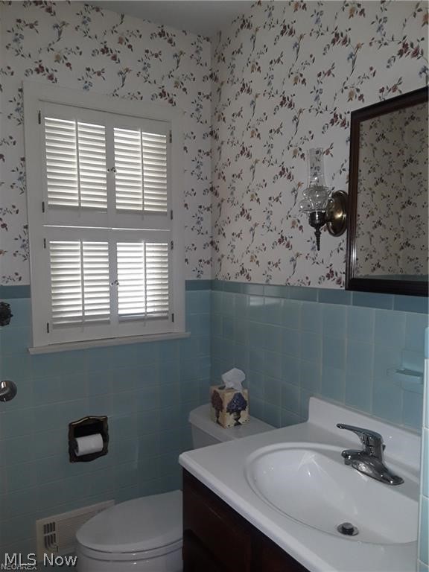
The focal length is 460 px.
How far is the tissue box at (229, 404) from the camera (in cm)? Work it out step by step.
Edge pixels: (223, 385), (223, 428)
Real size ≈ 17.6 cm
Apparent size = 428 − 385 = 43 px
Depth = focal length × real size ÷ apparent size = 460 × 17.6 ÷ 43 = 188.3 cm
